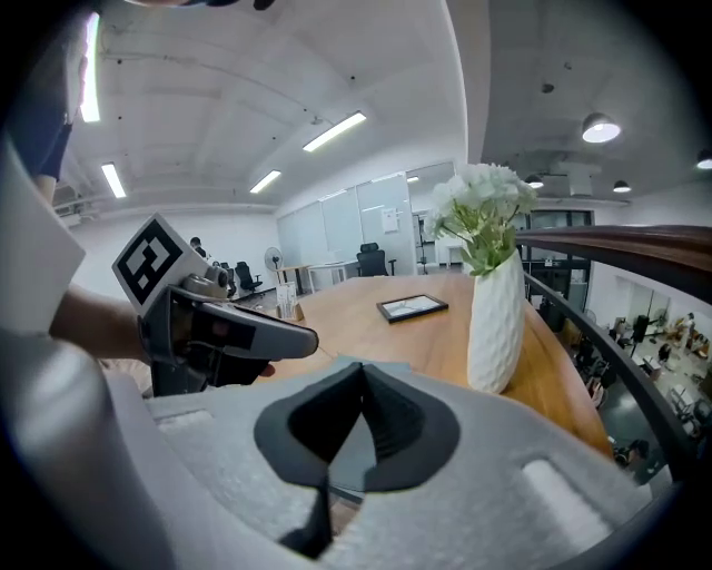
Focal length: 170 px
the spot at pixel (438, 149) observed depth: 2.49 meters
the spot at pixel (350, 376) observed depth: 0.09 meters
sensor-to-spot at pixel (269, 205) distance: 4.95 meters
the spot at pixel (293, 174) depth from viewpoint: 4.00 meters
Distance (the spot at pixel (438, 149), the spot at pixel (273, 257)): 5.27 meters
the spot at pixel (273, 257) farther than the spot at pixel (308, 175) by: 0.94 meters
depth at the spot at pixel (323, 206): 4.14 meters
